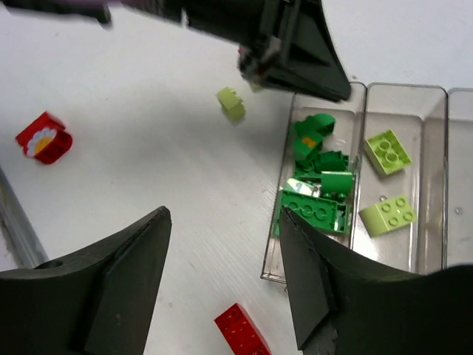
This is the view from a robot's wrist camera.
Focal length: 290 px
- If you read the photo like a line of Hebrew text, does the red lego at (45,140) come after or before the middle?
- after
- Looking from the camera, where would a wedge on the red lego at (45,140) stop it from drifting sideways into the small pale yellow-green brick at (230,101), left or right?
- right
